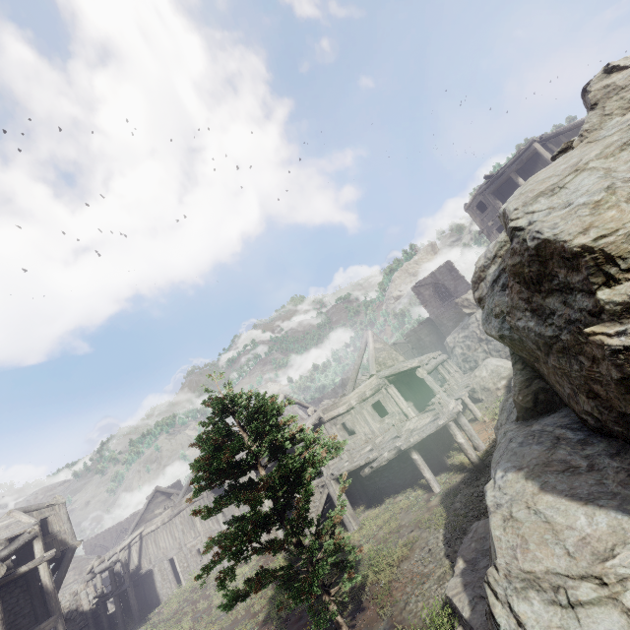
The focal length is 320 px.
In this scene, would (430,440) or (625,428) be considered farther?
(430,440)

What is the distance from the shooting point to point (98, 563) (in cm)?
2758

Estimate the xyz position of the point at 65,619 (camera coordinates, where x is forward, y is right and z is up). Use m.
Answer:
(26.11, -20.68, -25.25)

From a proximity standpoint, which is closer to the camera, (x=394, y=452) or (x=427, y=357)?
(x=394, y=452)

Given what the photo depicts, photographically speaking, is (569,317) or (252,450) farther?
(252,450)

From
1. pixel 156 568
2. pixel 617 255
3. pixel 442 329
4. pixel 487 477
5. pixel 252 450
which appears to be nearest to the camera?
pixel 617 255

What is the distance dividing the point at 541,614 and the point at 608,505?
57.8 inches

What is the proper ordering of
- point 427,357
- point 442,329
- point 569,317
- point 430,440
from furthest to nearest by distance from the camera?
point 442,329
point 427,357
point 430,440
point 569,317

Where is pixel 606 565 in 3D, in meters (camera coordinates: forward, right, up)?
(3.36, 3.11, -2.67)

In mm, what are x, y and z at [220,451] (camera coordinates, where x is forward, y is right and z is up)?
(8938, -2667, -3868)

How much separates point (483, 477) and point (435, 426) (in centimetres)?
251

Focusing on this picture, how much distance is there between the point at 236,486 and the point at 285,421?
8.46ft

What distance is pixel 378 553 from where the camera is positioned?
11.2 m

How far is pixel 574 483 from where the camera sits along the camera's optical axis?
4.12 metres

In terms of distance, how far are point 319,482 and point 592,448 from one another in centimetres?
1476

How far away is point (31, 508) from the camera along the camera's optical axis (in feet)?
59.8

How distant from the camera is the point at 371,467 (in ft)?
48.4

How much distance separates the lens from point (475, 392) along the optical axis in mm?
22797

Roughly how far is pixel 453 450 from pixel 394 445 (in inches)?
175

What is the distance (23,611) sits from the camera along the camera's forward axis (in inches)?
623

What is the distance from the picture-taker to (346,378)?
146 feet

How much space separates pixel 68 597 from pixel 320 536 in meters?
32.9

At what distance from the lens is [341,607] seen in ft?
33.9
